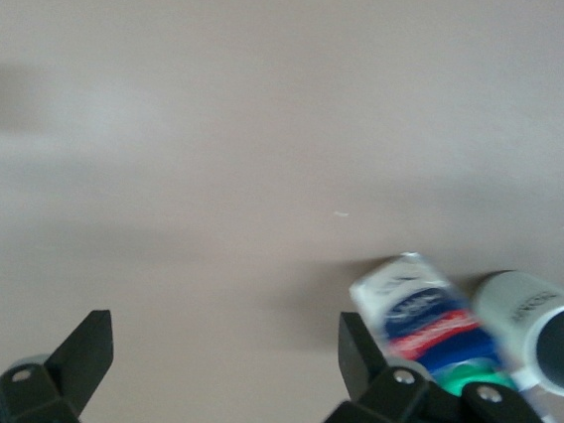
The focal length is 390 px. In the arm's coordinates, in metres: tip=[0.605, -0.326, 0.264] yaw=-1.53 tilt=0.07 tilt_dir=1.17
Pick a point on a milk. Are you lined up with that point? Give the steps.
Milk: at (426, 319)
Spot straight below the gripper: (256, 232)
Offset right in the picture ≈ 0.139 m
Offset up in the picture ≈ -0.051 m
Picture right, in the arm's axes = (cos(yaw), sin(yaw)) = (cos(-1.53), sin(-1.53)) = (0.041, -0.999)
Picture up, in the arm's axes = (-sin(yaw), cos(yaw)) = (0.999, 0.041)
Move = offset right * picture right + offset up * picture up = 0.139 * (0.041, -0.999) + (-0.051) * (0.999, 0.041) = (-0.045, -0.141) m
Target = tip + move = (0.605, -0.326) + (-0.045, -0.141) = (0.560, -0.467) m
Distance to move = sqrt((-0.045)^2 + (-0.141)^2) = 0.148 m
Lined up (within 0.02 m)? 0.148 >= 0.02, so no
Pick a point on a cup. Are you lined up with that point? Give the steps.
Cup: at (524, 309)
Spot straight below the gripper: (256, 232)
Offset right in the picture ≈ 0.243 m
Offset up in the picture ≈ -0.061 m
Picture right, in the arm's axes = (cos(yaw), sin(yaw)) = (cos(-1.53), sin(-1.53)) = (0.041, -0.999)
Picture up, in the arm's axes = (-sin(yaw), cos(yaw)) = (0.999, 0.041)
Move = offset right * picture right + offset up * picture up = 0.243 * (0.041, -0.999) + (-0.061) * (0.999, 0.041) = (-0.051, -0.245) m
Target = tip + move = (0.605, -0.326) + (-0.051, -0.245) = (0.554, -0.571) m
Distance to move = sqrt((-0.051)^2 + (-0.245)^2) = 0.250 m
Lined up (within 0.02 m)? 0.250 >= 0.02, so no
